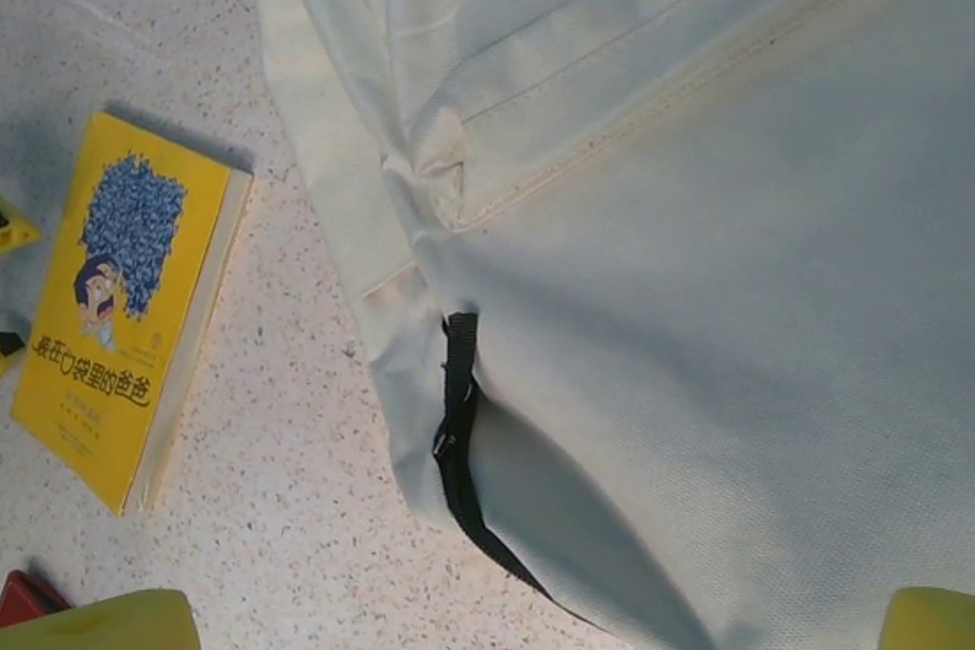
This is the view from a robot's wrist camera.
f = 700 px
If the yellow book switched sides relative to the gripper, would it end up on the camera's left?
Answer:
No.
If the gripper is at the image centre, which way, left or right, must it move in the image to reach the yellow book?
Answer:
Left.
